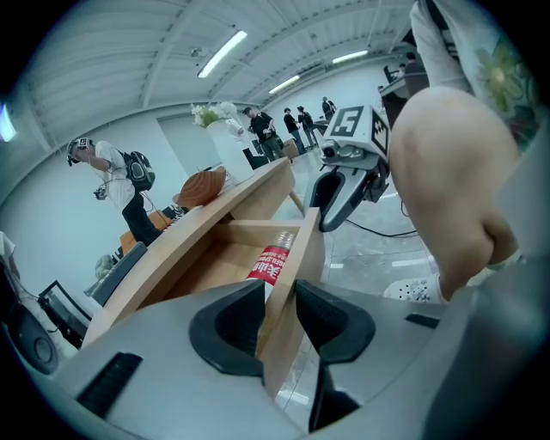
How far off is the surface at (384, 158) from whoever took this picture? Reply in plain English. The camera is separated from the surface at (384, 158) by 14.7 cm.
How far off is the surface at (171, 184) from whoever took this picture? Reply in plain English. The camera is separated from the surface at (171, 184) by 206.0 cm.
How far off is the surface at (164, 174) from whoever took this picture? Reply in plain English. The camera is separated from the surface at (164, 174) by 194.6 cm.
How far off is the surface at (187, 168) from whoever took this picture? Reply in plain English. The camera is separated from the surface at (187, 168) by 240.7 cm.
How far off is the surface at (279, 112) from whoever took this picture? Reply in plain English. The camera is separated from the surface at (279, 112) by 435.8 cm.
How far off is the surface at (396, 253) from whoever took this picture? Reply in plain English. The camera is separated from the surface at (396, 253) by 40.6 cm.
